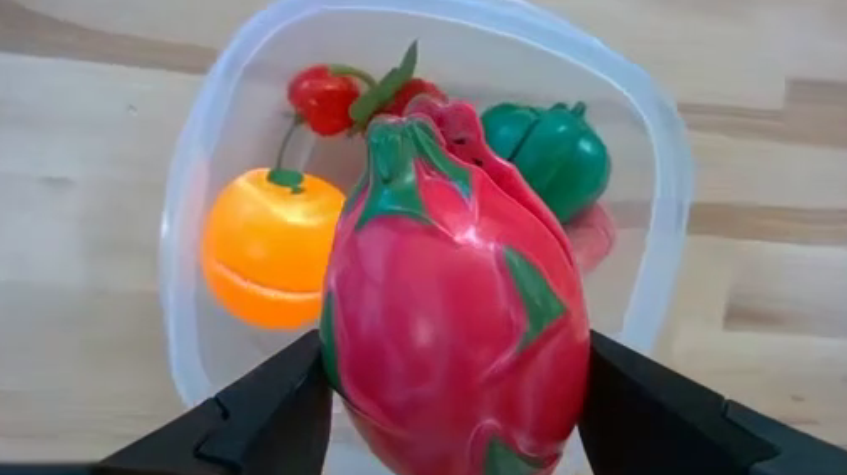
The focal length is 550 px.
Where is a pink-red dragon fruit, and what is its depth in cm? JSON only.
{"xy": [449, 307], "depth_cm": 8.2}
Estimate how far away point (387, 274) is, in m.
0.084
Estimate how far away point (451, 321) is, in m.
0.082
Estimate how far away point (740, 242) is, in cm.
24.1
